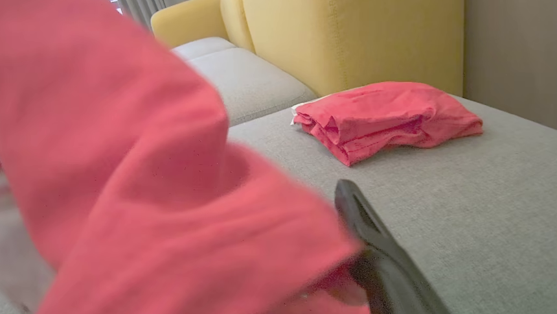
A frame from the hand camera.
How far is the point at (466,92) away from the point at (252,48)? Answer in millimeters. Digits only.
1191
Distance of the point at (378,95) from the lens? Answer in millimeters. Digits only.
362
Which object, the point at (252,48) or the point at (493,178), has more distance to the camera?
point at (252,48)
